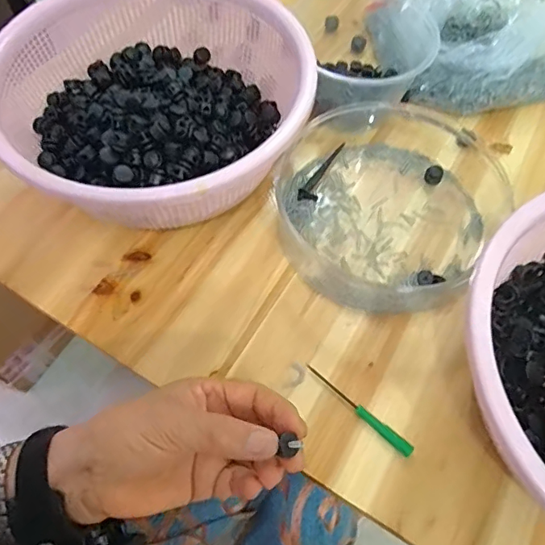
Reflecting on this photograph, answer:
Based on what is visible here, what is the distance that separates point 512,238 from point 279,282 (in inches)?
7.51

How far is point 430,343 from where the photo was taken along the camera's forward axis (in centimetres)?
41.3

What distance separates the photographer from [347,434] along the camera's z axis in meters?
0.378

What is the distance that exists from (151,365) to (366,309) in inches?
7.34

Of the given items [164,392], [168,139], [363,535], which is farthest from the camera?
[363,535]

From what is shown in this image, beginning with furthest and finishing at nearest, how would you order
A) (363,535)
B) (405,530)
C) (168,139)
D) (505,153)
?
(363,535)
(505,153)
(168,139)
(405,530)

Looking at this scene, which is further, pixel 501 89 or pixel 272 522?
pixel 272 522

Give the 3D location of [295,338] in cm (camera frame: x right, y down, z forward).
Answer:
(1.9, 5.5, 41.7)

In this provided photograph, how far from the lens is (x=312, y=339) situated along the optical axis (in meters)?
0.418

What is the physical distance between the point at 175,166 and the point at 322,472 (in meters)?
0.276

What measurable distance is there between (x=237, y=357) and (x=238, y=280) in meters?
0.071

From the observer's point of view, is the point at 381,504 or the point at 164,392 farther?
the point at 381,504

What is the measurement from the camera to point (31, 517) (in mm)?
293

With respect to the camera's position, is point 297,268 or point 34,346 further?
point 34,346

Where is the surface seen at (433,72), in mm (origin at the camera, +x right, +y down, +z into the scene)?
(172, -214, 531)

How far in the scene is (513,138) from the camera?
0.530 metres

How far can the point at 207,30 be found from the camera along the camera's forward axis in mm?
602

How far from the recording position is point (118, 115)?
1.449 ft

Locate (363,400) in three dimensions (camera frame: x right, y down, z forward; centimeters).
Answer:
(7.1, 10.0, 39.1)

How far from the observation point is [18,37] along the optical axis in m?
0.453

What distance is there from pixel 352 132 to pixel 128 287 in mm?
279

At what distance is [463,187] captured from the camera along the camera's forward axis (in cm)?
49.6

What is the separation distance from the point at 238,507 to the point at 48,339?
0.726 meters
